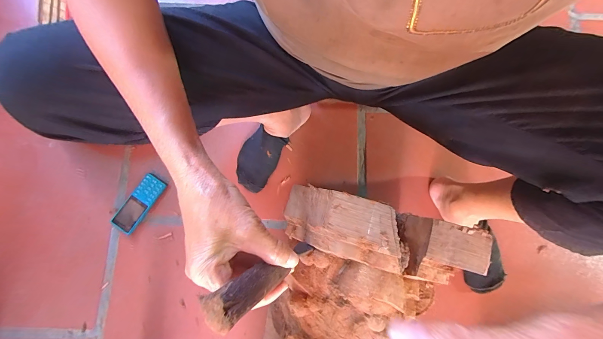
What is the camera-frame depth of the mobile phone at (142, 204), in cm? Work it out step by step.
Edge pixels: (159, 177), (119, 229)
True size across the view ≈ 13.8 cm
Size in the image = sqrt((159 - 119)^2 + (229 - 177)^2) = 66 px
Focal length ≈ 270 px
Distance = focal length * true size / size in the image = 270 * 13.8 / 66 = 56.5 cm
